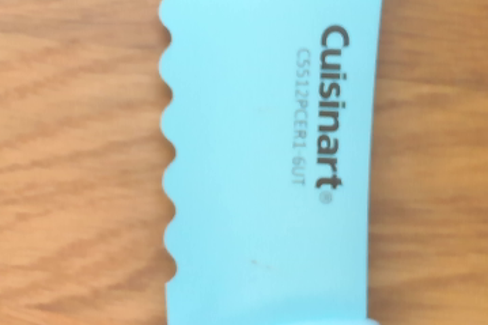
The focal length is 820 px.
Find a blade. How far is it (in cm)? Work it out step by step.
Pixel: (269, 78)
Edge pixels: (167, 81), (373, 85)
Apparent size = √((373 − 167)² + (85 − 81)²) = 206 px
Physical size ≈ 3.5 cm
Distance from the camera = focal length × physical size / apparent size = 820 × 3.5 / 206 = 13.9 cm
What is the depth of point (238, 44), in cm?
14.1
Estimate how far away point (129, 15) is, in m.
0.15
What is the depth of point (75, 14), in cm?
15.0
